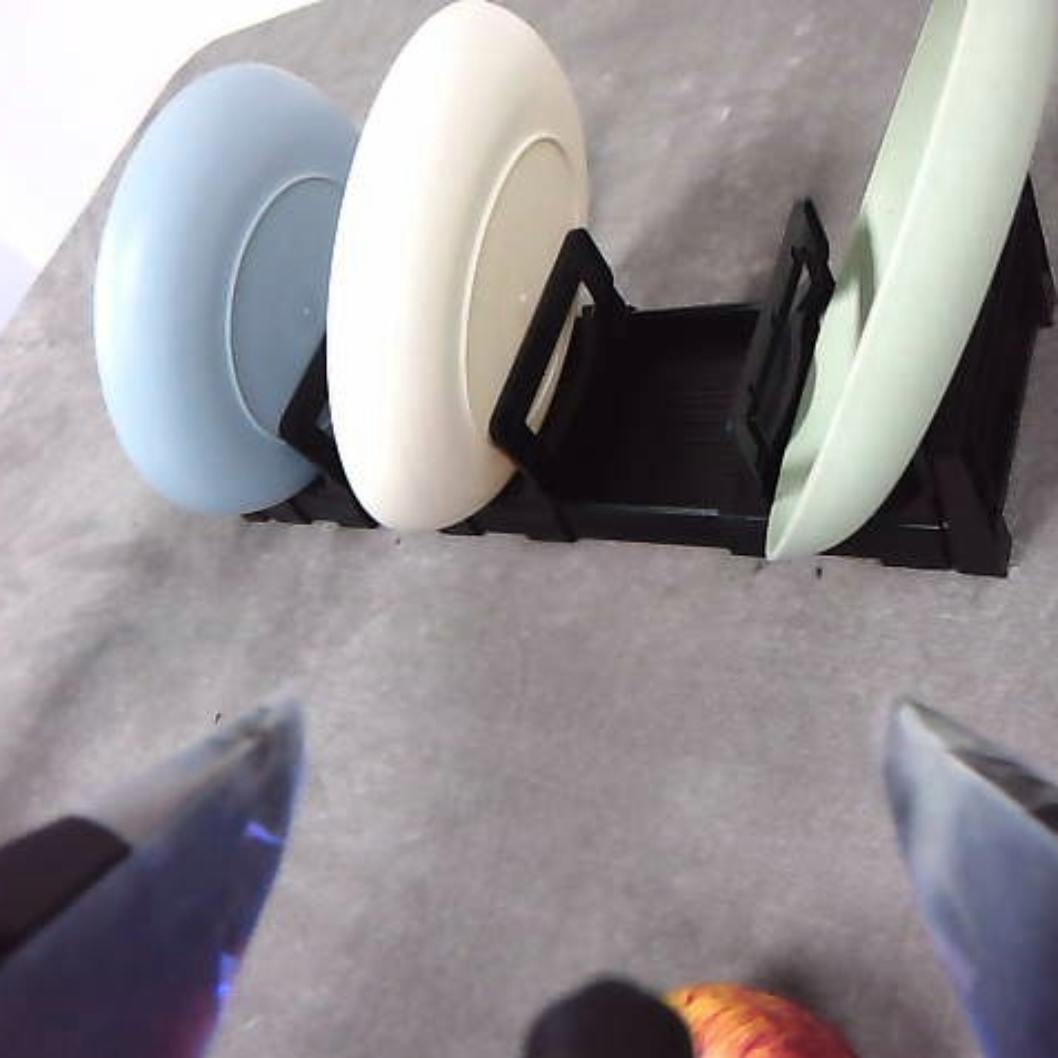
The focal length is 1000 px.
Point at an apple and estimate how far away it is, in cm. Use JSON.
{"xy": [765, 1027], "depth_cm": 24.9}
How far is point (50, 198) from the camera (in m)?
0.984
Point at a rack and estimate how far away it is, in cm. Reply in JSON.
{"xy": [667, 423], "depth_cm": 44.0}
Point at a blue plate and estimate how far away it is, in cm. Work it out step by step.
Pixel: (201, 290)
Opposite edges: (189, 508), (242, 64)
Size in the image = √((242 - 189)² + (508 - 64)²) = 447 px
Physical size ≈ 18.6 cm
Depth = focal length × physical size / size in the image = 1000 × 18.6 / 447 = 41.6 cm
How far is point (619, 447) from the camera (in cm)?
44.6
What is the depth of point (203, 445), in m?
0.421
